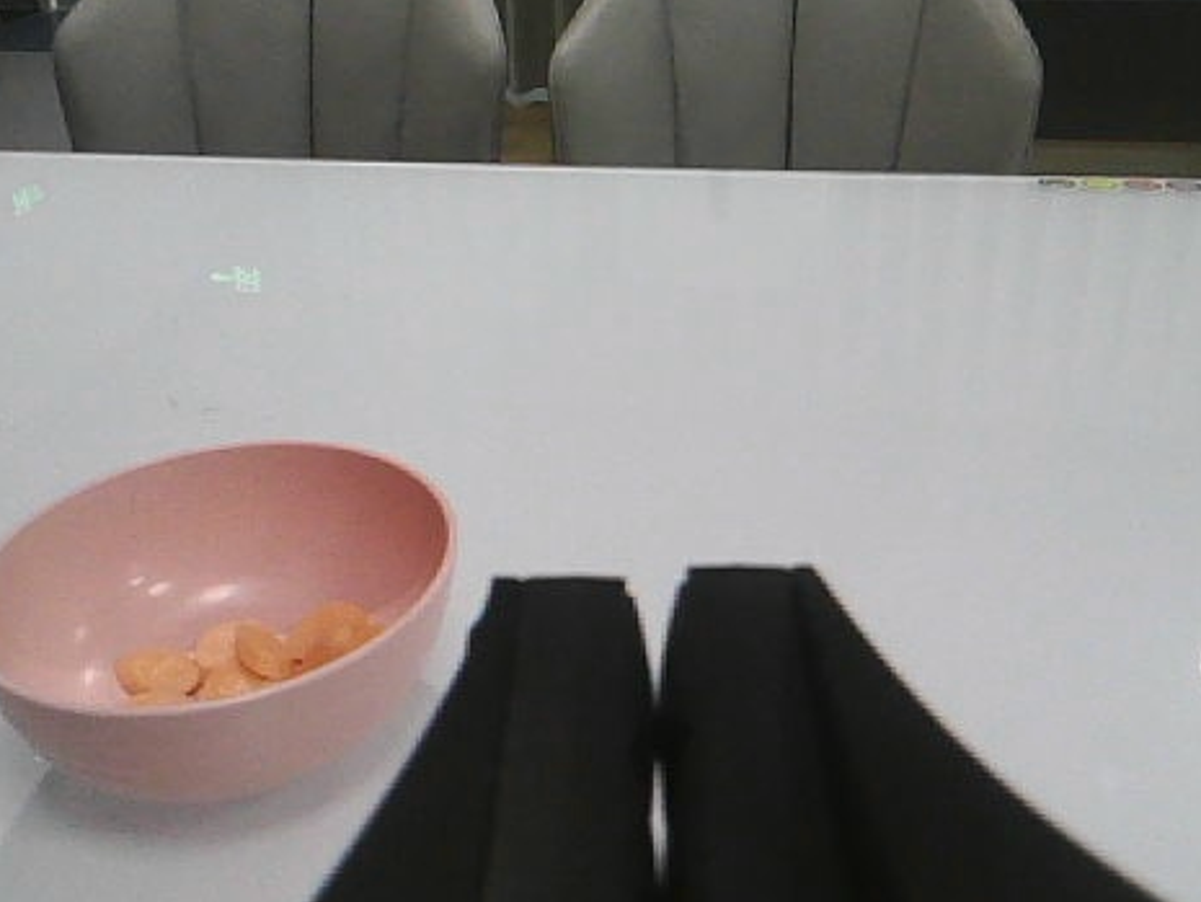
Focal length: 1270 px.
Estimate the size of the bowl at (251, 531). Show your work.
Physical size ≈ 12.6 cm
Opposite edges: (1, 709), (454, 527)
Size in the image = √((454 - 1)² + (709 - 527)²) = 488 px
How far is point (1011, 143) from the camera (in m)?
1.194
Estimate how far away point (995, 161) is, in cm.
120.5
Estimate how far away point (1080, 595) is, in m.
0.446
